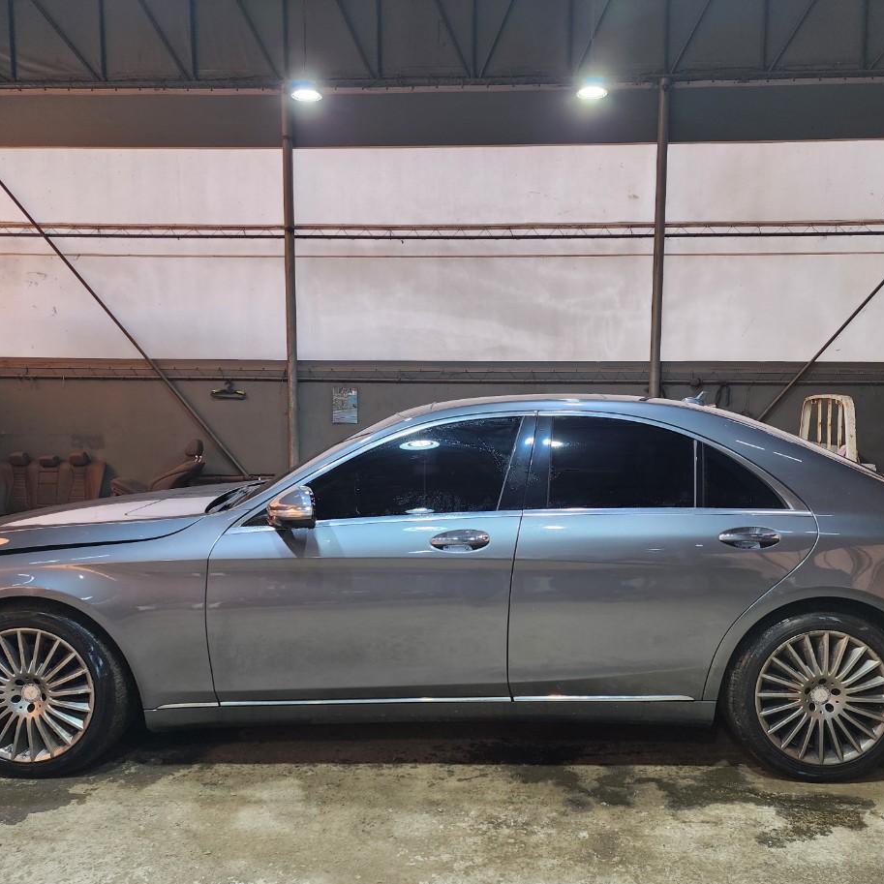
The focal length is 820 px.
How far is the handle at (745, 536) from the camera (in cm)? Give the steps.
Edge pixels: (718, 537), (780, 537)
Physical size: about 22.9 cm
Size in pixels = 780 - 718 = 62 px
Depth = focal length * physical size / size in pixels = 820 * 22.9 / 62 = 302.9 cm
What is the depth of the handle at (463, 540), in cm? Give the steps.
Edge pixels: (429, 540), (490, 540)
Physical size: about 22.4 cm
Size in pixels = 490 - 429 = 61 px
Depth = focal length * physical size / size in pixels = 820 * 22.4 / 61 = 301.1 cm
